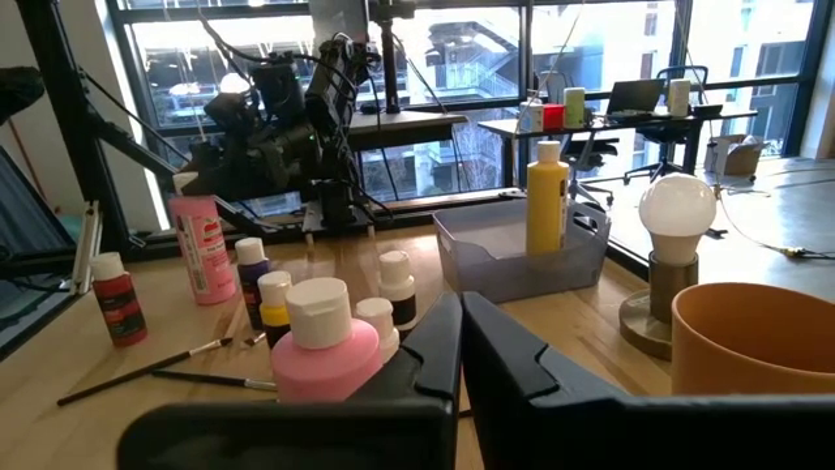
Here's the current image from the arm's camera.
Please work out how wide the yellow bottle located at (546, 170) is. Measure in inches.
Something like 1.7 inches.

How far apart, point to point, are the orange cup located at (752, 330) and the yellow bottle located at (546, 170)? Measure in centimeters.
My estimate is 27.1 centimeters.

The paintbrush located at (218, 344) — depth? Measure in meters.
That's 0.446 meters.

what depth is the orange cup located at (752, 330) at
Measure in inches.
Roughly 9.7 inches.

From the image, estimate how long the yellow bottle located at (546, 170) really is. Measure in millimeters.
132 millimeters end to end.

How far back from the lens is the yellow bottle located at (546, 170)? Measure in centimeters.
Somewhere near 47.8 centimeters.

